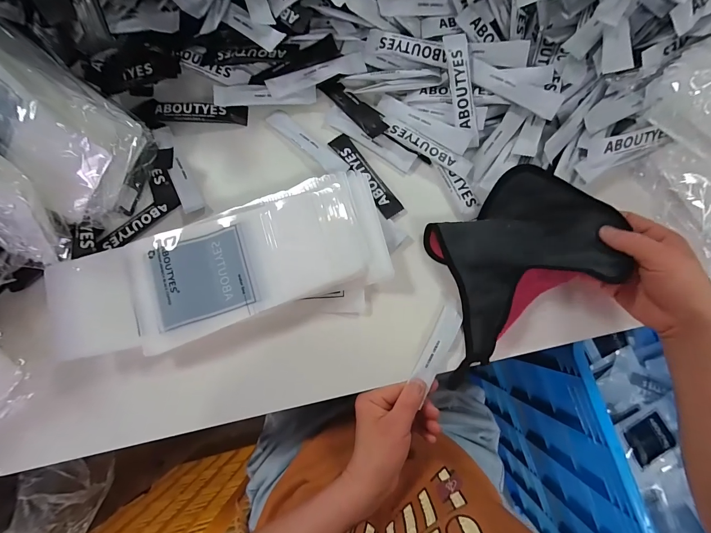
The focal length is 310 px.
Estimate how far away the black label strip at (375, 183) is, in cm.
36.3
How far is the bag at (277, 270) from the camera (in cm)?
33.9
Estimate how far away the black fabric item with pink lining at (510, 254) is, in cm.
31.4
